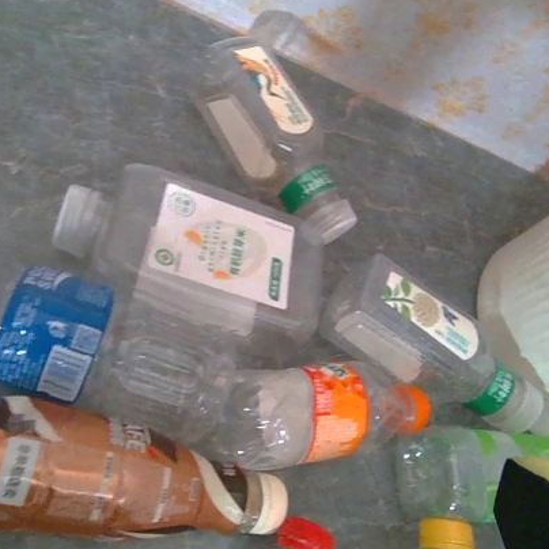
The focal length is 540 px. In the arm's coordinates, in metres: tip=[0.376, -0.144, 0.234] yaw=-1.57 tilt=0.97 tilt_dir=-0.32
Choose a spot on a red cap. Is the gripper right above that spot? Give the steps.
Red cap: at (303, 536)
Where the gripper would land: (77, 523)
Offset right in the picture ≈ 0.119 m
Offset up in the picture ≈ -0.005 m
Picture right, in the arm's axes = (cos(yaw), sin(yaw)) = (cos(-1.57), sin(-1.57)) = (0.001, -1.000)
Picture up, in the arm's axes = (-sin(yaw), cos(yaw)) = (1.000, 0.001)
Move = offset right × picture right + offset up × picture up = 0.119 × (0.001, -1.000) + (-0.005) × (1.000, 0.001) = (-0.005, -0.119) m
Goal = tip + move = (0.376, -0.144) + (-0.005, -0.119) = (0.371, -0.263) m
Length of the move = √((-0.005)² + (-0.119)²) = 0.119 m
Lined up (within 0.02 m)? 0.119 ≥ 0.02, so no
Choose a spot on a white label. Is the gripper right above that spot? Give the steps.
White label: at (215, 243)
Where the gripper would land: (77, 523)
Offset right in the picture ≈ 0.064 m
Offset up in the picture ≈ 0.154 m
Picture right, in the arm's axes = (cos(yaw), sin(yaw)) = (cos(-1.57), sin(-1.57)) = (0.001, -1.000)
Picture up, in the arm's axes = (-sin(yaw), cos(yaw)) = (1.000, 0.001)
Move = offset right × picture right + offset up × picture up = 0.064 × (0.001, -1.000) + 0.154 × (1.000, 0.001) = (0.154, -0.064) m
Goal = tip + move = (0.376, -0.144) + (0.154, -0.064) = (0.530, -0.208) m
Length of the move = √(0.154² + (-0.064)²) = 0.167 m
Lined up (within 0.02 m)? 0.167 ≥ 0.02, so no
